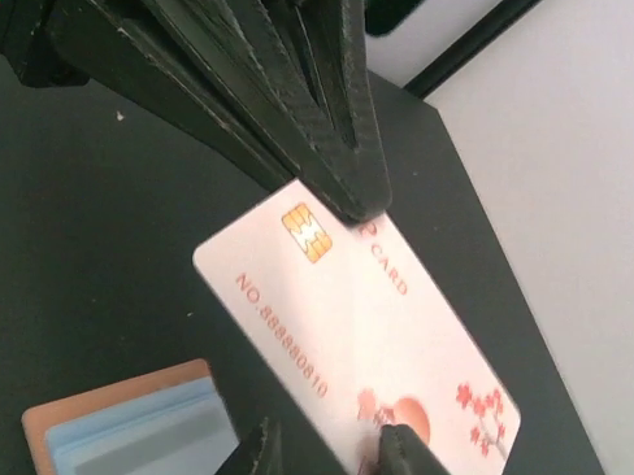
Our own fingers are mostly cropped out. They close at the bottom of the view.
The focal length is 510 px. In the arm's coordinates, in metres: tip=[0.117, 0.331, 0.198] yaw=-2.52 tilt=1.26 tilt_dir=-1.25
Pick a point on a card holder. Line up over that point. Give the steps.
Card holder: pixel (127, 461)
Spot straight below the gripper: (330, 452)
Offset right in the picture ≈ 0.027 m, after correcting for the viewing angle (in raw pixels, the point is left of the landing spot)
Offset up in the picture ≈ 0.051 m
Picture right, in the arm's axes = (cos(yaw), sin(yaw)) = (cos(-2.52), sin(-2.52)) = (-0.813, -0.582)
Picture up, in the arm's axes = (-sin(yaw), cos(yaw)) = (0.582, -0.813)
Move = offset right · picture right + offset up · picture up = 0.027 · (-0.813, -0.582) + 0.051 · (0.582, -0.813) = (0.008, -0.057) m
Goal = tip + move = (0.117, 0.331) + (0.008, -0.057) = (0.125, 0.274) m
Distance to move = √(0.008² + (-0.057)²) = 0.058 m
Lined up before moving (within 0.02 m)? 0.058 ≥ 0.02, so no
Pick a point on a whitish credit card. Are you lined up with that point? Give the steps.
Whitish credit card: pixel (347, 327)
Spot straight below the gripper: (330, 452)
Offset right in the picture ≈ -0.002 m
Offset up in the picture ≈ 0.023 m
Picture right, in the arm's axes = (cos(yaw), sin(yaw)) = (cos(-2.52), sin(-2.52)) = (-0.813, -0.582)
Picture up, in the arm's axes = (-sin(yaw), cos(yaw)) = (0.582, -0.813)
Move = offset right · picture right + offset up · picture up = -0.002 · (-0.813, -0.582) + 0.023 · (0.582, -0.813) = (0.015, -0.018) m
Goal = tip + move = (0.117, 0.331) + (0.015, -0.018) = (0.132, 0.313) m
Distance to move = √(0.015² + (-0.018)²) = 0.023 m
Lined up (within 0.02 m)? 0.023 ≥ 0.02, so no
